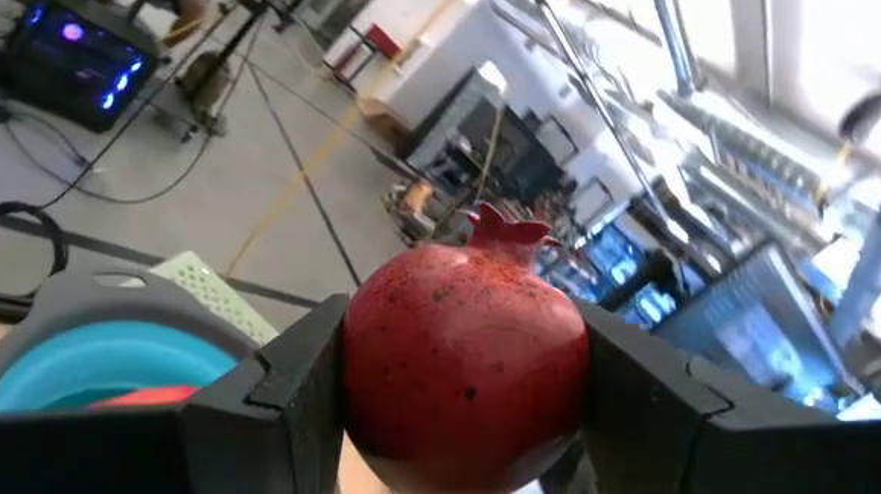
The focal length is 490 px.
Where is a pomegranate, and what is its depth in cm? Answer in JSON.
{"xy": [464, 342], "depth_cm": 7.6}
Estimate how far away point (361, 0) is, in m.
5.49
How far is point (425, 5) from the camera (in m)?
5.34
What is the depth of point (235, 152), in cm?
338.7
